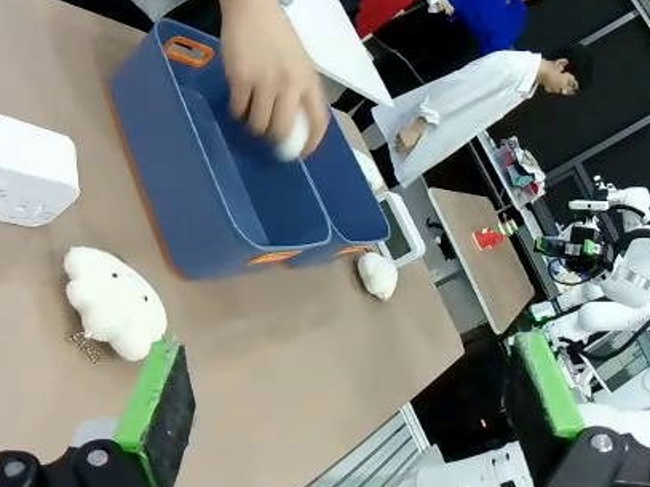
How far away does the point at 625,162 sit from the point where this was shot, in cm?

Looks like 395.3 cm.

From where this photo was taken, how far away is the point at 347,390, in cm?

The depth is 73.0 cm.

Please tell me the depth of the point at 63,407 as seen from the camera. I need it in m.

0.389 m.

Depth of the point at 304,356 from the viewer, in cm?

Close to 68.7 cm.

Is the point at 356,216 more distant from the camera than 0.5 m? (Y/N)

Y

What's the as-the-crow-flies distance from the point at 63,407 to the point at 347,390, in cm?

About 41.1 cm.

